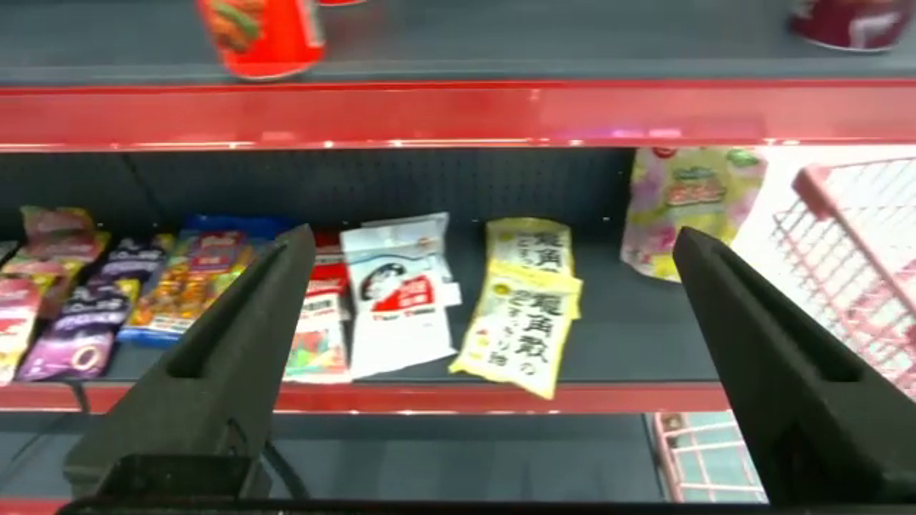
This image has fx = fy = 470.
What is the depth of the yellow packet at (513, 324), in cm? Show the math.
Real span ~ 12.4 cm
Endpoints: (475, 314), (564, 339)
Span in the image = sqrt((564 - 475)**2 + (339 - 314)**2) = 92 px
Depth = focal length * real span / span in the image = 470 * 12.4 / 92 = 63.3 cm
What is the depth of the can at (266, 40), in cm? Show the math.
Real span ~ 6.4 cm
Endpoints: (213, 40), (324, 40)
Span in the image = 324 - 213 = 111 px
Depth = focal length * real span / span in the image = 470 * 6.4 / 111 = 27.1 cm
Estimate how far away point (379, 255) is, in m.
0.687
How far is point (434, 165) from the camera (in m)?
0.722
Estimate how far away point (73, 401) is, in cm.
63.3
